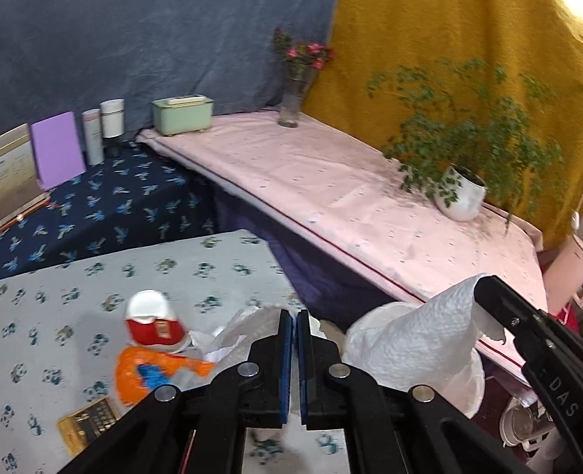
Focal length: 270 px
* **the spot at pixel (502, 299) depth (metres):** 0.114
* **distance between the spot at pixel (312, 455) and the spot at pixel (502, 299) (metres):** 0.271
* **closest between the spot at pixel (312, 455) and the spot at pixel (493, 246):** spot at pixel (312, 455)
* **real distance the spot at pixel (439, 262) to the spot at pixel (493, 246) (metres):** 0.304
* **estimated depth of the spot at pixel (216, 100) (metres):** 0.992
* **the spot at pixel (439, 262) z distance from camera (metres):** 0.529
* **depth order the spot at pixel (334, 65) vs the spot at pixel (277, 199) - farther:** spot at pixel (334, 65)
